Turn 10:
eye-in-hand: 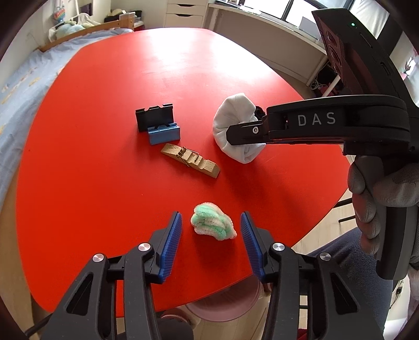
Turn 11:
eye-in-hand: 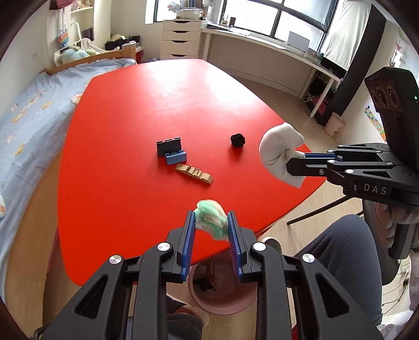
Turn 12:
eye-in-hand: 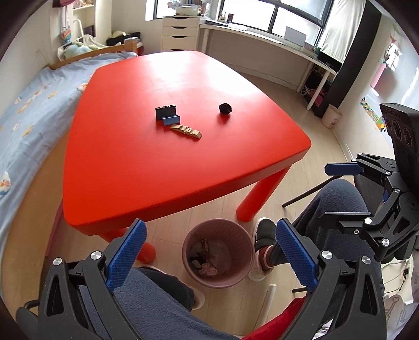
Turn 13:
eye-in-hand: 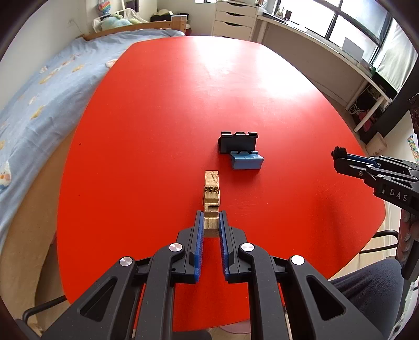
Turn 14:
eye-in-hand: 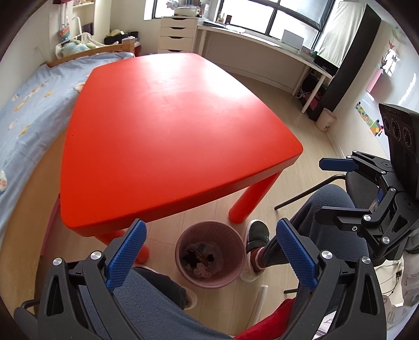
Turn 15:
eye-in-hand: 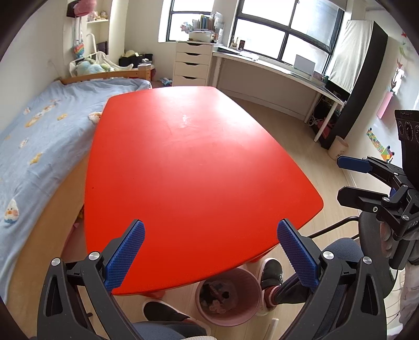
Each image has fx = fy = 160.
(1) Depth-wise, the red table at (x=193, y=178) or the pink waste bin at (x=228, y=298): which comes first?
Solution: The red table.
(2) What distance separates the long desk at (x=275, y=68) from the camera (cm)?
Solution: 113.6 centimetres.
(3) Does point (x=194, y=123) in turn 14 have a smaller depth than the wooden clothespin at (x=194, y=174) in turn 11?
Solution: No.
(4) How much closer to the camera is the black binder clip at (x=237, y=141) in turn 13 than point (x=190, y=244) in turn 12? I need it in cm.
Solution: 34.8 centimetres.
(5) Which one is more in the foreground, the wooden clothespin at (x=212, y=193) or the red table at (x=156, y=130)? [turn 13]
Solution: The wooden clothespin.
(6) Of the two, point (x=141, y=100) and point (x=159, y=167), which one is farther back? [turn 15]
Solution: Point (x=141, y=100).
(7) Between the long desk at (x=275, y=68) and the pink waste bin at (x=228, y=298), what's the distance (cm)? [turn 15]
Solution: 169.0 centimetres.
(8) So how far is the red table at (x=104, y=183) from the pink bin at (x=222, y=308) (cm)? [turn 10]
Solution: 45.1 centimetres.
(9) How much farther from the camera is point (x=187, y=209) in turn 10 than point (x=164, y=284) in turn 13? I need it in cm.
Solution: 7.8 centimetres.
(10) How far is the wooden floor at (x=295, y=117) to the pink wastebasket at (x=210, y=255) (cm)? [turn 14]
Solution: 156.1 centimetres.
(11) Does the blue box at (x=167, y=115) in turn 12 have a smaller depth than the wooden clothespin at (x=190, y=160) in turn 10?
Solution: No.
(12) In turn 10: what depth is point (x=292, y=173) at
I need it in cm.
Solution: 17.4 centimetres.
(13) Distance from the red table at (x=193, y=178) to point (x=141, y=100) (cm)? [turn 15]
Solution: 43.2 centimetres.
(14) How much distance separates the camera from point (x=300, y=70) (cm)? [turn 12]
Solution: 152.4 centimetres.
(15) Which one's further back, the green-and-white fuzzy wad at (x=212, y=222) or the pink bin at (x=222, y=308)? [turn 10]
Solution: The pink bin.
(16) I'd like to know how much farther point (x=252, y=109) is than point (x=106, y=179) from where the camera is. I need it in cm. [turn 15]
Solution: 150.7 centimetres.
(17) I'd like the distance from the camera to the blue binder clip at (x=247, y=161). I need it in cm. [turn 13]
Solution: 15.9 centimetres.
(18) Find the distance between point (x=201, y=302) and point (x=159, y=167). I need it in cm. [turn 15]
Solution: 54.5 centimetres.
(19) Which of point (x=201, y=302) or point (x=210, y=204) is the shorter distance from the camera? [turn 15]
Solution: Point (x=210, y=204).
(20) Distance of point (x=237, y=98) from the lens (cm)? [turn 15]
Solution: 193.6 centimetres.
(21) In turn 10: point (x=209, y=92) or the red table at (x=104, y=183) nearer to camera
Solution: The red table at (x=104, y=183).
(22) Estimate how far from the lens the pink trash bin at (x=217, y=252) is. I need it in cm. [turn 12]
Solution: 58.8 centimetres.
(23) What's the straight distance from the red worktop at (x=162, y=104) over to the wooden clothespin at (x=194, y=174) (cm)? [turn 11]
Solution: 21.8 centimetres.
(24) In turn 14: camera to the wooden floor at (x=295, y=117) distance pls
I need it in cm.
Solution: 145.8 centimetres.
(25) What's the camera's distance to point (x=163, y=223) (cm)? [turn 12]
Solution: 64.4 centimetres.
